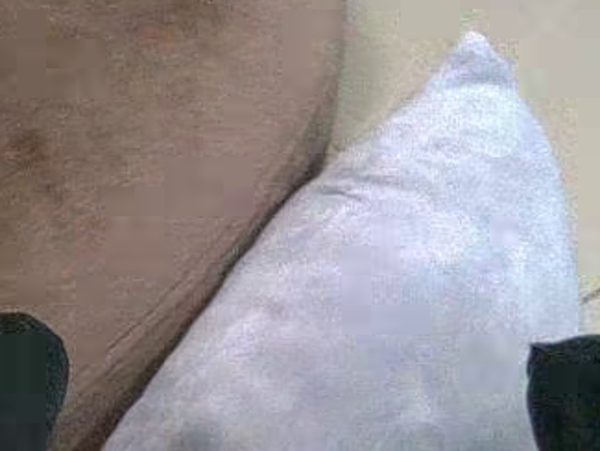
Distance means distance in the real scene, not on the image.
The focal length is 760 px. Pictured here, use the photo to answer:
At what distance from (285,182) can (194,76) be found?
0.153 feet

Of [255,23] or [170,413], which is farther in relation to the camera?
[255,23]

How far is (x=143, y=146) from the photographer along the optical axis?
0.24m

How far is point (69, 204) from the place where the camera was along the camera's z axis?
0.22 m

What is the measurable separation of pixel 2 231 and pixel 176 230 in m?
0.05

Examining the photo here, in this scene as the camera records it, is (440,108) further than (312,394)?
Yes

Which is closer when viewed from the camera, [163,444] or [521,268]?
[163,444]

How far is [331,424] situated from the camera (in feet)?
0.63

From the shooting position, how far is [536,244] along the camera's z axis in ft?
0.83

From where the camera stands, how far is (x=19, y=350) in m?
0.09

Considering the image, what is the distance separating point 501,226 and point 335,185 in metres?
0.06

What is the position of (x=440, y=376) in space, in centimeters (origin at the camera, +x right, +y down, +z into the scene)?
(3.7, 4.0, 20.4)

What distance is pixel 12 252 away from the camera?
205 millimetres

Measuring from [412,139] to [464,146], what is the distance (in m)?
0.02

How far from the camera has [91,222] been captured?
218 mm

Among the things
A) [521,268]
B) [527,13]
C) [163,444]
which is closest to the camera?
[163,444]

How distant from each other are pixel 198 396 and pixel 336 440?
3.9cm

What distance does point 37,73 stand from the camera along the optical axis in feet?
0.80

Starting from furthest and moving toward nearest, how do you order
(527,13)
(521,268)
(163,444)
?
(527,13)
(521,268)
(163,444)

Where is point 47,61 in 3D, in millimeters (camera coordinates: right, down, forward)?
(-83, -53, 248)

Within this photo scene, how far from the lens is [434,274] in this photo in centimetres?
22.6

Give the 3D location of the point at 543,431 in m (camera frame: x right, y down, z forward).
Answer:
(0.032, 0.027, 0.102)

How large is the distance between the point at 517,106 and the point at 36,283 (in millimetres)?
190
